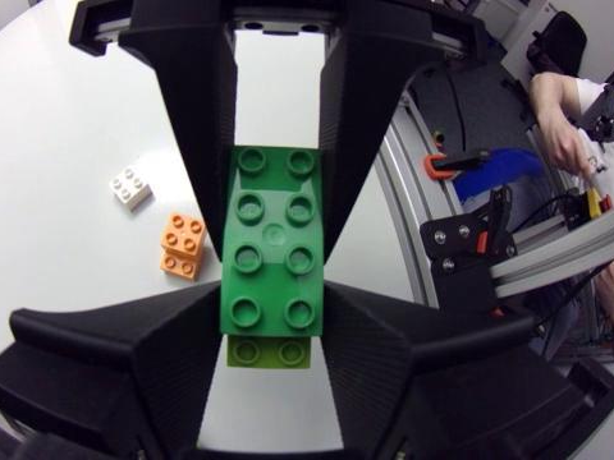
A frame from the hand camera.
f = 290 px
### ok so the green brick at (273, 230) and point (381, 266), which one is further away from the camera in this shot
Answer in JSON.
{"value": "point (381, 266)"}

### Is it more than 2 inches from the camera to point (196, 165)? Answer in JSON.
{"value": true}

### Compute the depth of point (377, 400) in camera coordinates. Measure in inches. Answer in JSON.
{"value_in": 1.9}

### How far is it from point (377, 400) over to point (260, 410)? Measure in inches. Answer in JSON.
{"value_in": 8.9}

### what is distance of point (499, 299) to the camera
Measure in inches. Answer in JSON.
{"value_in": 8.2}

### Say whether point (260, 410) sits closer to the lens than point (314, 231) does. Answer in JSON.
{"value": false}

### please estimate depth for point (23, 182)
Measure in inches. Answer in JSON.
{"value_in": 8.6}

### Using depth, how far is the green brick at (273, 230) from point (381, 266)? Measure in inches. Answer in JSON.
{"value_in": 9.0}

